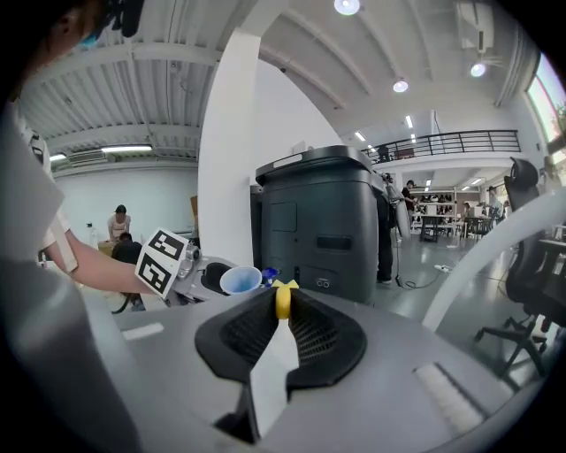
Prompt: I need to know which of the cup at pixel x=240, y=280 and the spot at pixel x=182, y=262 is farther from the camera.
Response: the cup at pixel x=240, y=280

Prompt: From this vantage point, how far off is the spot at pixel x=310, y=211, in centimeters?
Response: 48.4 centimeters

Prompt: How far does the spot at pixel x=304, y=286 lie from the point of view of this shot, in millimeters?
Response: 510 millimeters

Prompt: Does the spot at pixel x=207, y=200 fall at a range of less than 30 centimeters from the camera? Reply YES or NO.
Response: NO

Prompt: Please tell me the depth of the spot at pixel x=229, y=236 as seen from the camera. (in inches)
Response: 22.8 inches

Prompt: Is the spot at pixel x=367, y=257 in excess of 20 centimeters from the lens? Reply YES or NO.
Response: YES

